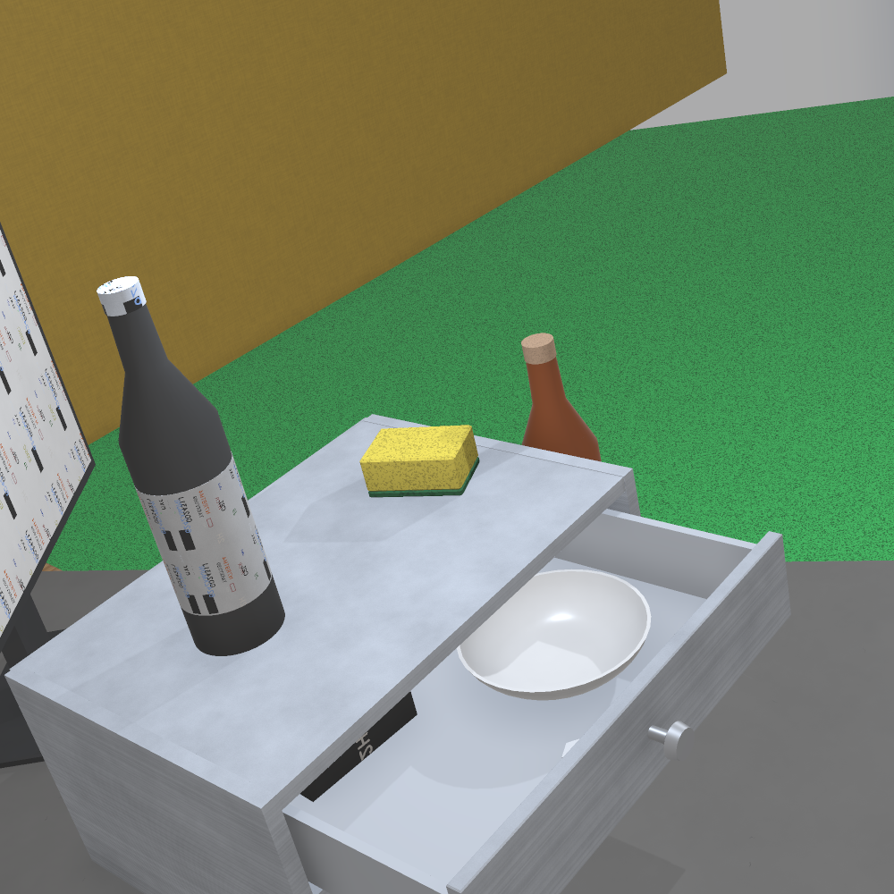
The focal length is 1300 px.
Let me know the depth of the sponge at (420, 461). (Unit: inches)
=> 45.4 in.
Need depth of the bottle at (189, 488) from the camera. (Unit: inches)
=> 37.5 in.
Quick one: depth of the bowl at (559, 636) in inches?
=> 43.6 in.
